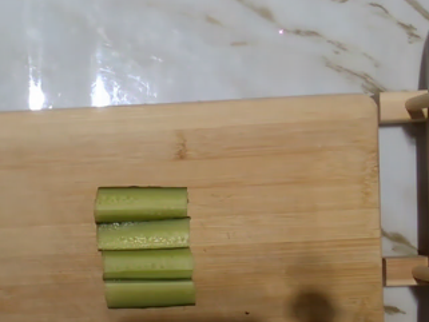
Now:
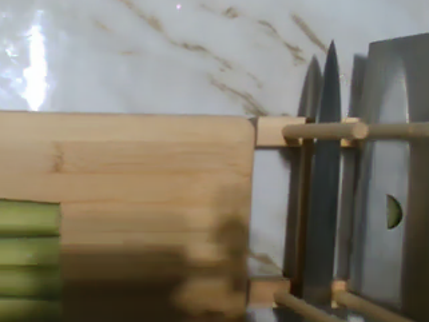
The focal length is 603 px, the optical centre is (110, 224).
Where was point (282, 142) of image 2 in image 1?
[406, 116]
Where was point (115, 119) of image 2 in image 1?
[235, 105]
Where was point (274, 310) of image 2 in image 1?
[413, 288]
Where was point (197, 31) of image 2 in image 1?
[308, 17]
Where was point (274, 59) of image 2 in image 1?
[389, 37]
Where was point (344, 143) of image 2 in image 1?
out of view
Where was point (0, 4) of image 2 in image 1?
[120, 11]
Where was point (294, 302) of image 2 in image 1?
out of view
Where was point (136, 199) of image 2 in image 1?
[261, 181]
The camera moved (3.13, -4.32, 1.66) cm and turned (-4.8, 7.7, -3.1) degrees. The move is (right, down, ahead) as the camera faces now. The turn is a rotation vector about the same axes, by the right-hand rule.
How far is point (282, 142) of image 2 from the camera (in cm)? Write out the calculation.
In image 1: (406, 116)
Lens distortion: small
Corrected for the turn = (406, 116) rotated by (4.8, -7.7, 3.1) degrees = (322, 84)
Disparity in y = 84 − 142 = -58 px
Pixels from centre = 84 − 224 = -140 px
Depth = (focal length × move down − pixels from centre × move ahead) / disparity = (603 × (-4.32) − (-140) × 1.66) / (-58) = (-2604.96 − (-232.4)) / (-58) = -2372.56 / (-58) = 40.9 cm
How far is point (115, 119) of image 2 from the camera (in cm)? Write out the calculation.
In image 1: (235, 105)
Lens distortion: small
Corrected for the turn = (235, 105) rotated by (4.8, -7.7, 3.1) degrees = (161, 59)
Disparity in y = 59 − 119 = -60 px
Pixels from centre = 59 − 224 = -165 px
Depth = (focal length × move down − pixels from centre × move ahead) / disparity = (603 × (-4.32) − (-165) × 1.66) / (-60) = (-2604.96 − (-273.9)) / (-60) = -2331.06 / (-60) = 38.9 cm
